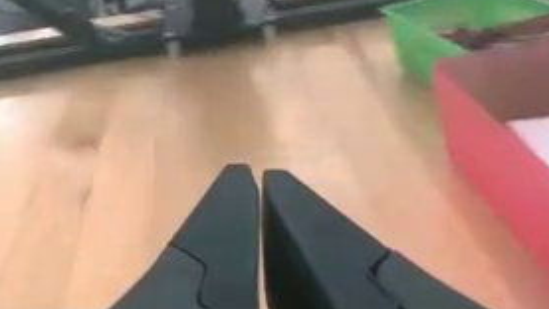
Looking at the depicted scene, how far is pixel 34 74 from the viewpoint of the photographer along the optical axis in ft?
2.303

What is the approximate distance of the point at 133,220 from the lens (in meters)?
0.430

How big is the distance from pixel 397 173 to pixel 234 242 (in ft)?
1.239

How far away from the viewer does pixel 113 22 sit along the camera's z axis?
2.779ft

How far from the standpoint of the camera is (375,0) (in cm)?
73.2

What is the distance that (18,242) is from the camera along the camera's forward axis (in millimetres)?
420

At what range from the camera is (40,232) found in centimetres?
42.7

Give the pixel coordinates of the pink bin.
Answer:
(518, 137)

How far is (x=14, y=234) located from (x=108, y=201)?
66mm

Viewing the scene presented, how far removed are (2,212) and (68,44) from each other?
0.319 m

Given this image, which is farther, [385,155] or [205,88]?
[205,88]

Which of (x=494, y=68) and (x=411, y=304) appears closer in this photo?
(x=411, y=304)

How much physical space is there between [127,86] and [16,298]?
0.307 metres

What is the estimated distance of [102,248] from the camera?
1.326ft

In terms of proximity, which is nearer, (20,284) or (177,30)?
(20,284)

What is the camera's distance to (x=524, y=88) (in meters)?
0.457

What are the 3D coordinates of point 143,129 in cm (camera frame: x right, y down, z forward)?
(-11.3, -2.2, 54.7)

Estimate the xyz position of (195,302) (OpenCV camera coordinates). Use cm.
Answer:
(-0.8, 1.4, 6.4)
